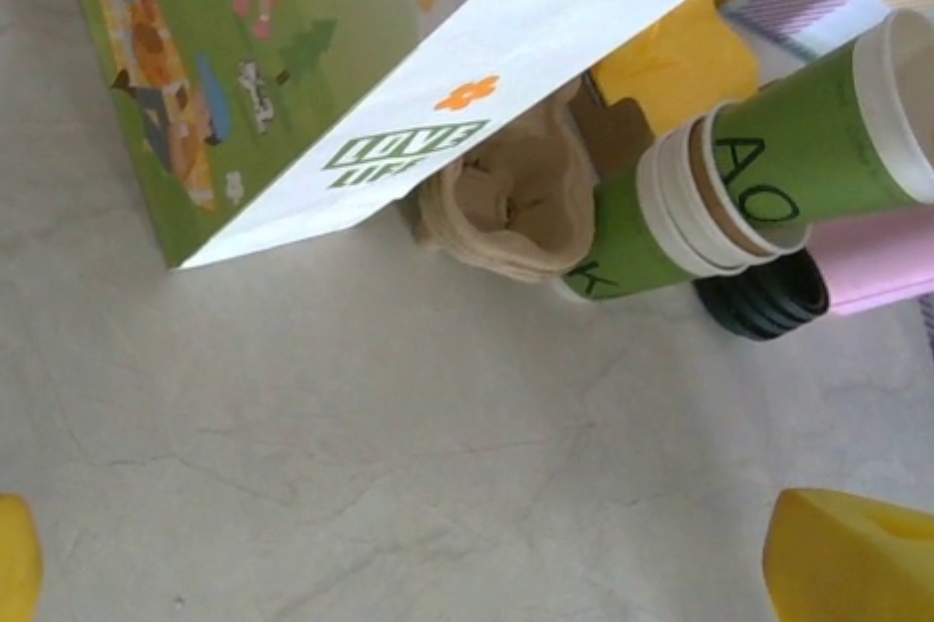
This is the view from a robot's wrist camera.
What lateral offset do the fingertips have to make up to be aligned with the raised cup near column 853, row 124? Tell me briefly. Best guess: 0.200 m right.
What lateral offset do the fingertips have to make up to be aligned with the white paper bag near column 365, row 54? Tell me briefly. Best guess: 0.009 m left.
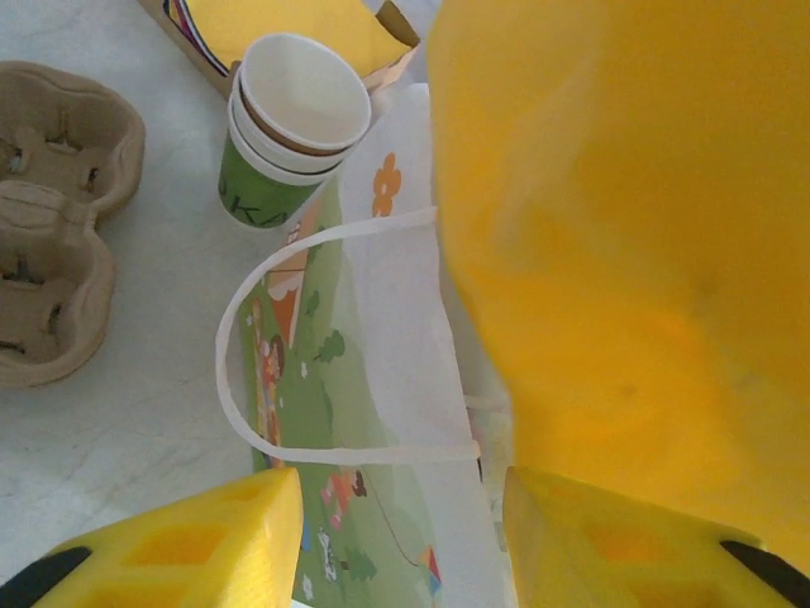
What lateral offset do the fingertips have to make up to be aligned with the brown pulp cup carrier? Tell me briefly. Best guess: 0.211 m left.
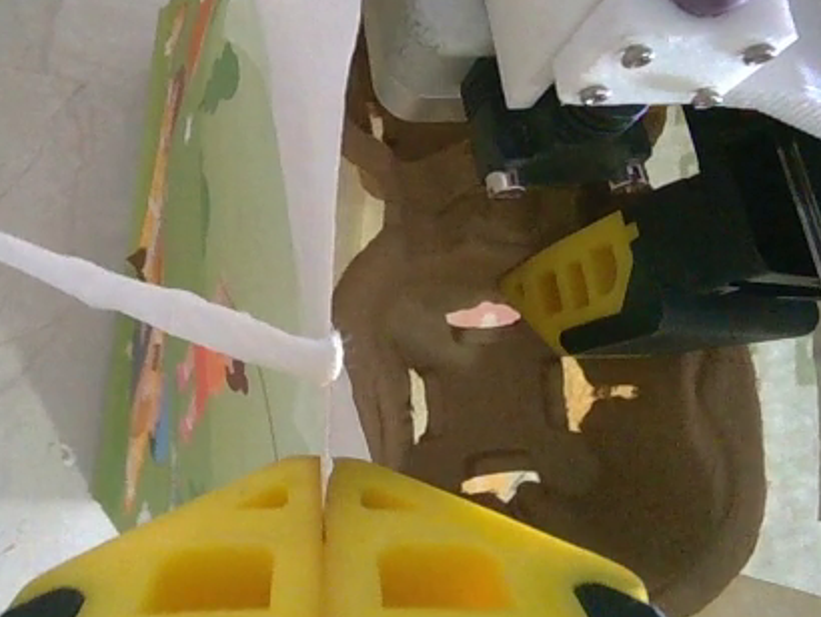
What lateral offset do the fingertips have to make up to be aligned with the carrier near column 571, row 401? Tell me briefly. Best guess: 0.070 m right.
